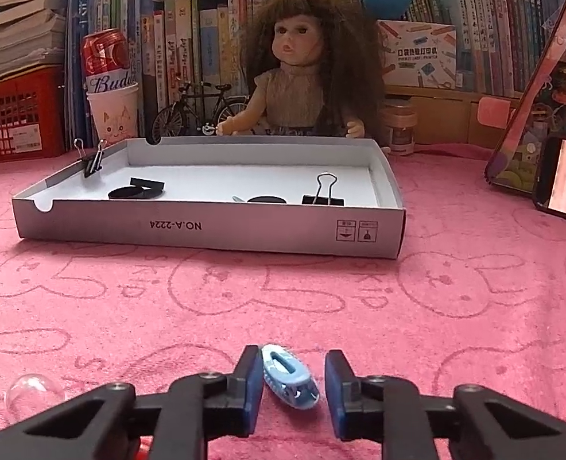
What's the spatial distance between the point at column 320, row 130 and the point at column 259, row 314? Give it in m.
Around 0.346 metres, point to point.
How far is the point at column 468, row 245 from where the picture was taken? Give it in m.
Roughly 0.295 metres.
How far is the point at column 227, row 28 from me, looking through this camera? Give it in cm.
The point at column 227, row 28 sits about 59.7 centimetres away.
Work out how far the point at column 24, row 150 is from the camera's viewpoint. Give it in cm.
61.3 centimetres from the camera.
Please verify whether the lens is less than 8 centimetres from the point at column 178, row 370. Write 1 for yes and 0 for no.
0
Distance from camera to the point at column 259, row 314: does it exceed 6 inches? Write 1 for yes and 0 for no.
1
